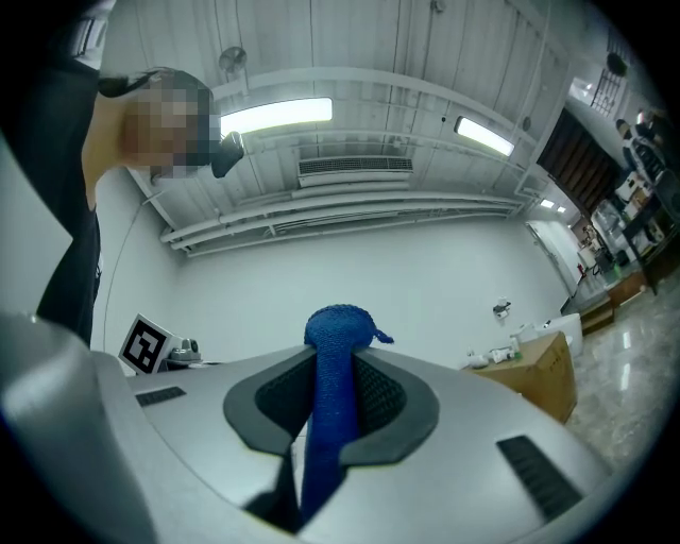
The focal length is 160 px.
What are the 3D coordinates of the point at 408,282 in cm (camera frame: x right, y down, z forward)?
(80.6, 16.3, 169.9)

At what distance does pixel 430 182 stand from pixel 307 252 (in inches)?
80.81

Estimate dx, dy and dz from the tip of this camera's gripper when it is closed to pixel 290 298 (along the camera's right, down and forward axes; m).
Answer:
(-0.470, 0.264, 1.505)

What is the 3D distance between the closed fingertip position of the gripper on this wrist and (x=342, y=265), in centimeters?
172.4

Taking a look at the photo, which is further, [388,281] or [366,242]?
[366,242]

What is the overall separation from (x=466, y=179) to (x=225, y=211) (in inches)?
143.84

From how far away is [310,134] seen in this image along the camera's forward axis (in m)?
1.165

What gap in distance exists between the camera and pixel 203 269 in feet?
5.930

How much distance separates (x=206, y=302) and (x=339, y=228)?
6.119ft

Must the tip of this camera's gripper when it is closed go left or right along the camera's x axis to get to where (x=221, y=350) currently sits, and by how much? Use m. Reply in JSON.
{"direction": "left", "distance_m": 1.140}

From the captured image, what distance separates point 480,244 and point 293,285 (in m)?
2.809

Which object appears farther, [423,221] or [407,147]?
[423,221]

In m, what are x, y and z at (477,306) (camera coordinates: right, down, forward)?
(1.655, 0.458, 1.493)

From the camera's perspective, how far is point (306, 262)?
6.054ft

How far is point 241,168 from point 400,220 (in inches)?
81.72

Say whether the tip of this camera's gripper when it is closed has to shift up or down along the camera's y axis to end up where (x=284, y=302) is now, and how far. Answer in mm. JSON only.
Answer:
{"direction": "down", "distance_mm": 305}

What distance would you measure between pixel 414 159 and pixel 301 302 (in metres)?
2.201

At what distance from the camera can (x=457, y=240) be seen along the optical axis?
6.724 feet

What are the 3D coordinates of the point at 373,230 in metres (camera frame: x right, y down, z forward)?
(0.505, -0.515, 2.129)

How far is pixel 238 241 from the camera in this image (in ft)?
6.358

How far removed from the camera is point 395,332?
1.409 metres

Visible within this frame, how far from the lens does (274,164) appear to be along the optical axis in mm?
1505

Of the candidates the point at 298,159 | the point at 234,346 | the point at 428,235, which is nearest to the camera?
the point at 234,346

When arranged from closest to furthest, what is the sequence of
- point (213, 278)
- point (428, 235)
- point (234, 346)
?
point (234, 346)
point (213, 278)
point (428, 235)

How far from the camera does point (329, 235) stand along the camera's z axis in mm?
2080

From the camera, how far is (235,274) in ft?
5.791

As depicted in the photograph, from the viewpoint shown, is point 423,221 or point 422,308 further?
point 423,221
